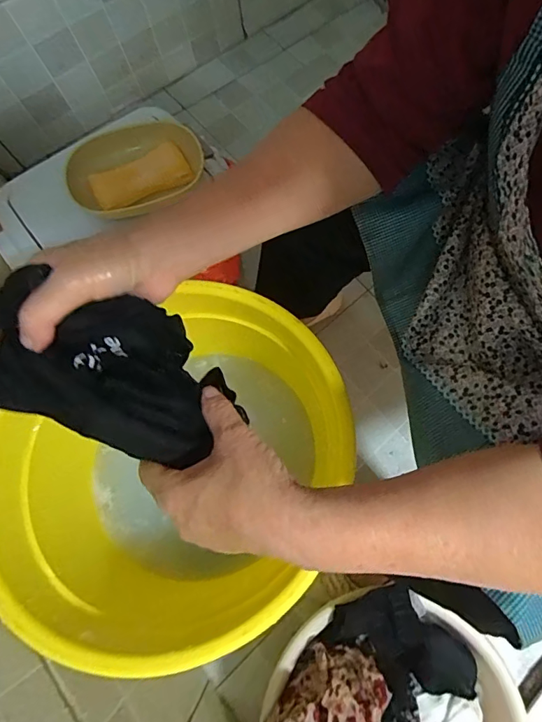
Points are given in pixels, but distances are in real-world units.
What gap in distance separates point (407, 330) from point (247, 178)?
0.715 ft

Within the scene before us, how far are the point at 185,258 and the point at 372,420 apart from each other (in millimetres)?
552

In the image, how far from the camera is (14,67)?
0.817m

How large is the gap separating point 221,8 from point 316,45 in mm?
270

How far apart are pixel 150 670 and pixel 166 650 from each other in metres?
0.017

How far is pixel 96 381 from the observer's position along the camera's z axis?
1.035 feet

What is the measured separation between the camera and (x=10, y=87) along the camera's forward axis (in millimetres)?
838

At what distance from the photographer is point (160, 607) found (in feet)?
1.743

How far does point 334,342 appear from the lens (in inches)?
32.30

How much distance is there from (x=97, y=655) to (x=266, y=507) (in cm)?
27.2

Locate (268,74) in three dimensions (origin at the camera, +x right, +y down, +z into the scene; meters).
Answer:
(0.001, -0.765, 1.087)

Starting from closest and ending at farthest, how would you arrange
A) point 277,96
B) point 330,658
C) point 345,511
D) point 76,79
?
point 345,511, point 330,658, point 76,79, point 277,96

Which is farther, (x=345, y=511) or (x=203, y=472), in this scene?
(x=203, y=472)

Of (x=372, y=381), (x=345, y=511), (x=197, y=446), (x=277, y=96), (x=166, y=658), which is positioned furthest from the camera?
(x=277, y=96)

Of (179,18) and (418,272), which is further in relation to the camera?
(179,18)

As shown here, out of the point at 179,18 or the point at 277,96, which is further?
the point at 277,96

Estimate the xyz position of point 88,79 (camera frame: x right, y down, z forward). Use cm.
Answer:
(-37.8, -60.3, 91.2)

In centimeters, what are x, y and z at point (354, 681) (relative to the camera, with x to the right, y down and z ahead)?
(10.4, 36.1, 55.4)

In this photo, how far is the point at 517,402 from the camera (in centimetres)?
33.9

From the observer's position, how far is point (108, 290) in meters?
0.305

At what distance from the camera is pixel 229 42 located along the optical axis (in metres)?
1.055

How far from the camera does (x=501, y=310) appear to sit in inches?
14.20

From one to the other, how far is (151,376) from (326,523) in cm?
16.0
